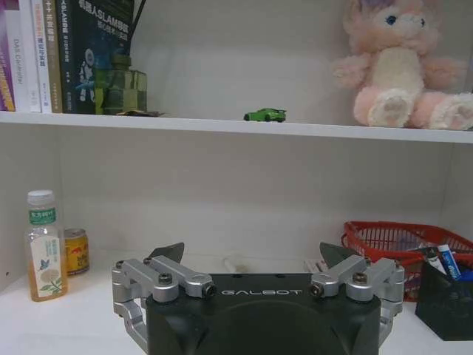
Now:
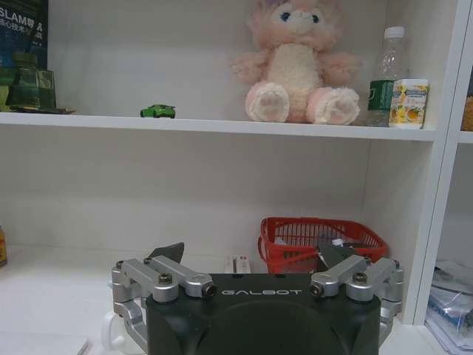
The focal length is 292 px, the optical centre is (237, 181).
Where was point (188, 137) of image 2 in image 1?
[269, 141]
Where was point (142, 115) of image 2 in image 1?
[246, 119]
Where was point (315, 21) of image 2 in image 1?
[423, 24]
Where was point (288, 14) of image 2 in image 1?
[394, 17]
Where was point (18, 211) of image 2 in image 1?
[90, 214]
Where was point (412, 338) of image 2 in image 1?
out of view
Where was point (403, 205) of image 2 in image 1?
out of view
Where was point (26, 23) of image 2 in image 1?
[117, 25]
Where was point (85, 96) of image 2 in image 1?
[165, 98]
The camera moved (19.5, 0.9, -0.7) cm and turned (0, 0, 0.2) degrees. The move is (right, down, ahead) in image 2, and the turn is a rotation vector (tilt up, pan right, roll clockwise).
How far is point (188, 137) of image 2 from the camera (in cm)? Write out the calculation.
Same point in image 1: (269, 141)
Lens distortion: small
Without the rotation = (269, 141) rotated by (0, 0, -0.2) degrees = (269, 141)
Disparity in x = 269 − 188 = 81 px
Pixels from centre = 269 − 237 = 32 px
Depth = (focal length × move right − pixels from centre × move ahead) ÷ disparity = (292 × 19.5 − 32 × (-0.7)) ÷ 81 = (5694 − (-22.4)) ÷ 81 = 5716.4 ÷ 81 = 70.6 cm
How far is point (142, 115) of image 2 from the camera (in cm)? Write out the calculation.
Same point in image 1: (246, 119)
Lens distortion: small
Without the rotation = (246, 119) rotated by (0, 0, -0.2) degrees = (246, 119)
Disparity in x = 246 − 142 = 104 px
Pixels from centre = 246 − 237 = 9 px
Depth = (focal length × move right − pixels from centre × move ahead) ÷ disparity = (292 × 19.5 − 9 × (-0.7)) ÷ 104 = (5694 − (-6.3)) ÷ 104 = 5700.3 ÷ 104 = 54.8 cm
